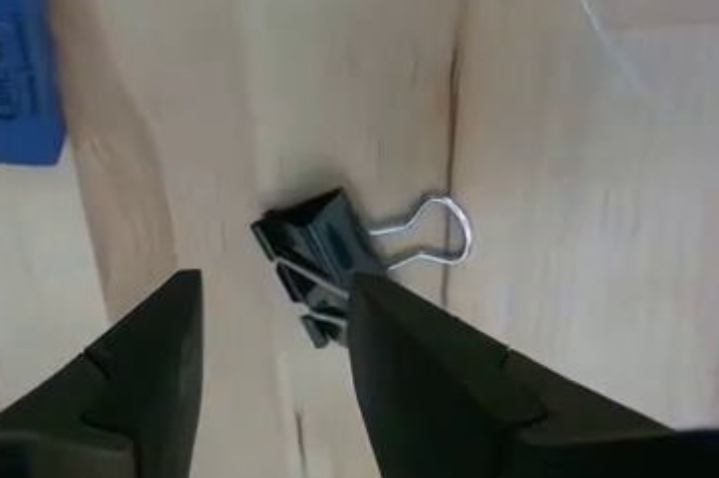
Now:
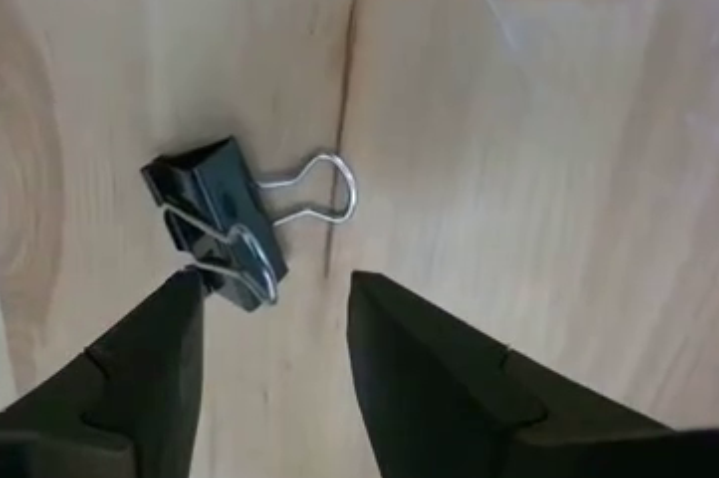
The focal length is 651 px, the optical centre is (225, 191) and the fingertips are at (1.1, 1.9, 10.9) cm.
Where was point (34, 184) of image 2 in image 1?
[146, 245]
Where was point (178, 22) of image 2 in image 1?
[279, 82]
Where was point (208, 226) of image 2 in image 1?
[320, 276]
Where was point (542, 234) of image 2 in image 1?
[679, 260]
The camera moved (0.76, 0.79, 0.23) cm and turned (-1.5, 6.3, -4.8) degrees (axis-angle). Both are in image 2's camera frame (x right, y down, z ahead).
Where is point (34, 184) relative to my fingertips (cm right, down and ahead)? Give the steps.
Same point in image 1: (146, 245)
Lens distortion: small
Without the rotation = (146, 245) rotated by (1.5, -6.3, 4.8) degrees = (69, 219)
Parallax in x = 69 − 34 = 35 px
Pixels from centre = 69 − 225 = -156 px
Depth = (focal length × move right − pixels from centre × move ahead) ÷ parallax = (651 × 0.76 − (-156) × 0.23) ÷ 35 = (494.76 − (-35.88)) ÷ 35 = 530.64 ÷ 35 = 15.2 cm
Right of the camera = (x − centre x) × depth ÷ focal length = (34 − 225) × 15.2 ÷ 651 = -4.5 cm
Down from the camera = (y − centre y) × depth ÷ focal length = (184 − 191) × 15.2 ÷ 651 = -0.2 cm
From the fingertips = (right, down, depth) − fingertips = (-4.5, -0.2, 15.2) − (1.1, 1.9, 10.9) = (-5.6, -2.1, 4.3) cm
Between the fingers? no
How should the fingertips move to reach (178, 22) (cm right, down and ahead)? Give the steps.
Same point in image 1: (279, 82)
Lens distortion: small
Without the rotation = (279, 82) rotated by (1.5, -6.3, 4.8) degrees = (217, 67)
Parallax in y = 67 − 22 = 45 px
Pixels from centre = 67 − 191 = -124 px
Depth = (focal length × move down − pixels from centre × move ahead) ÷ parallax = (651 × 0.79 − (-124) × 0.23) ÷ 45 = (514.29 − (-28.52)) ÷ 45 = 542.81 ÷ 45 = 12.1 cm
Right of the camera = (x − centre x) × depth ÷ focal length = (178 − 225) × 12.1 ÷ 651 = -0.9 cm
Down from the camera = (y − centre y) × depth ÷ focal length = (22 − 191) × 12.1 ÷ 651 = -3.1 cm
From the fingertips = (right, down, depth) − fingertips = (-0.9, -3.1, 12.1) − (1.1, 1.9, 10.9) = (-2.0, -5.0, 1.2) cm
Between the fingers? no
